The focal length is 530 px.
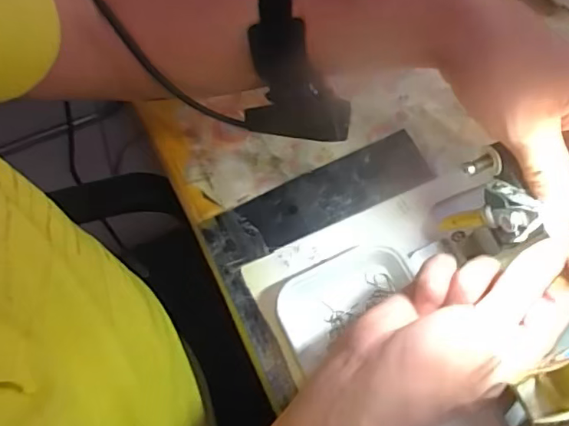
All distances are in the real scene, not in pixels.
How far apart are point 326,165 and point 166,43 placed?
0.567 ft

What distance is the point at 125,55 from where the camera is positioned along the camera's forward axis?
14.59 inches

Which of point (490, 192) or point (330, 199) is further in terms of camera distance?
point (330, 199)

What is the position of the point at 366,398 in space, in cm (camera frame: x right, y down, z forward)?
(4.4, 9.9, 28.3)

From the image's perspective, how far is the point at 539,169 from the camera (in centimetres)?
28.3

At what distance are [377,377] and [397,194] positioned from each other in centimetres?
19.7

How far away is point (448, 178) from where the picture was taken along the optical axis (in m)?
0.449

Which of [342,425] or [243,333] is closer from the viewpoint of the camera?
[342,425]

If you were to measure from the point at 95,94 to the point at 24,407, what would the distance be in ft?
0.736

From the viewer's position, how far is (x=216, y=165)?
465 millimetres

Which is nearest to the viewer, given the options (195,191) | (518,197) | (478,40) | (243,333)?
(478,40)

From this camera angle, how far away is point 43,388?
285 mm

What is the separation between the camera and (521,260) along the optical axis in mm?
298

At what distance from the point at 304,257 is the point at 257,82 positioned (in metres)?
0.146

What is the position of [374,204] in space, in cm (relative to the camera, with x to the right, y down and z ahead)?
(7.6, -0.7, 44.4)

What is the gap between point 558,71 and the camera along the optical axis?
259 mm

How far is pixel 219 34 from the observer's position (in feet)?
1.117

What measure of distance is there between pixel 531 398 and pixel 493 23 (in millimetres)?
191

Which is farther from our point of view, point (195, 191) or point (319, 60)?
point (195, 191)

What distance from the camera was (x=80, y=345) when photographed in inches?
12.86

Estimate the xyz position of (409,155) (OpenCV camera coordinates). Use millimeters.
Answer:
(111, -52, 465)

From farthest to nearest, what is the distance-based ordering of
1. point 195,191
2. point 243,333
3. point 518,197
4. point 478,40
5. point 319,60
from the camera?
point 195,191 → point 243,333 → point 319,60 → point 518,197 → point 478,40

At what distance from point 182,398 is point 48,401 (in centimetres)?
16.0
